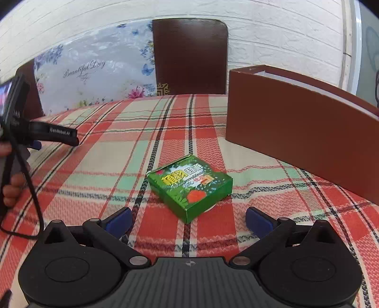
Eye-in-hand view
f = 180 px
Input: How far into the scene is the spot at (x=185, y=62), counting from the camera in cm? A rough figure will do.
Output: 42 centimetres
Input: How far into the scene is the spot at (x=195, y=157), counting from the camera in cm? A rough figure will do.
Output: 19 centimetres
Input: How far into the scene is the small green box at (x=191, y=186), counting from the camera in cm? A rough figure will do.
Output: 15 centimetres
